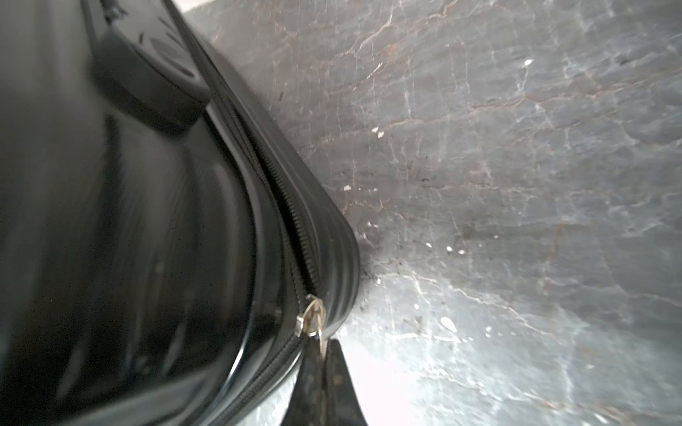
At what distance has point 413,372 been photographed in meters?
0.162

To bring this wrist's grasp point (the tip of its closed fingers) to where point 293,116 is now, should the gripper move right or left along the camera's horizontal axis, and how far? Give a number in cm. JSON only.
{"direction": "left", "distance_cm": 4.1}

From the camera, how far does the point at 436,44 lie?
0.652 ft

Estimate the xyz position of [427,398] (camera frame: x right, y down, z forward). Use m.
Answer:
(0.064, 0.113, 0.156)

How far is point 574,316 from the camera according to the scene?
0.132 metres

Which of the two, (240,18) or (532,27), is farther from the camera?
(240,18)

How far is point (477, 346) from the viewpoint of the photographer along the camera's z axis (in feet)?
0.489

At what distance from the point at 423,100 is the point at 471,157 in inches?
2.33

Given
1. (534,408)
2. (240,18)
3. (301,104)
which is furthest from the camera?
(240,18)

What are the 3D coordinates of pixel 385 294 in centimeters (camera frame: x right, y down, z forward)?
(4.1, 5.8, 18.1)

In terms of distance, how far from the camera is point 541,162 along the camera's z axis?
0.496ft

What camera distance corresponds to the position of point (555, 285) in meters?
0.138

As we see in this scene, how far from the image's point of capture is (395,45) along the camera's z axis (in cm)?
21.7

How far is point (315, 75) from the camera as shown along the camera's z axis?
0.255 metres

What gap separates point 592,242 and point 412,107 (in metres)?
0.141

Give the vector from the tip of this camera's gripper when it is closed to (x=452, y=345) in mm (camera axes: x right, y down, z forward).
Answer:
(79, 30, 60)

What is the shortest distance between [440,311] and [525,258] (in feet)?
0.197

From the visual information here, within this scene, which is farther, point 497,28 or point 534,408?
point 497,28

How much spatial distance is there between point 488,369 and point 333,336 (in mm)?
105

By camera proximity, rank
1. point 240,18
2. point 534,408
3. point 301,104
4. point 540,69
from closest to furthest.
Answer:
point 534,408 → point 540,69 → point 301,104 → point 240,18

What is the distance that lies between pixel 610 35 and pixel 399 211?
0.161 metres

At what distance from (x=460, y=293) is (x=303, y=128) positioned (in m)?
0.197

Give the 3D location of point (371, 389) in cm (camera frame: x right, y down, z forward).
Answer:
(2.9, 11.9, 17.3)

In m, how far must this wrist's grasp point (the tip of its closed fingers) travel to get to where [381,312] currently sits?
0.094

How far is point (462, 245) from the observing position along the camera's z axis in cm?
16.3

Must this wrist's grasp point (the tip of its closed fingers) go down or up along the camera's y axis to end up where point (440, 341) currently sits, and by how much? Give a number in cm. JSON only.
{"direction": "down", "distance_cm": 2.9}

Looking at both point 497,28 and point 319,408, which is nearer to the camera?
point 319,408
